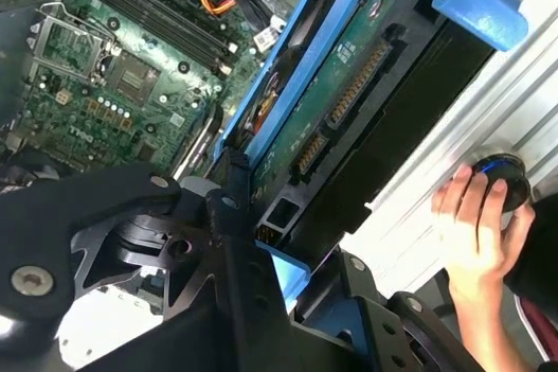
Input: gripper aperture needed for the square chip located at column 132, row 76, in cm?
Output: 4.1 cm.
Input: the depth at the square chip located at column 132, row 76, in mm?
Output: 415 mm.
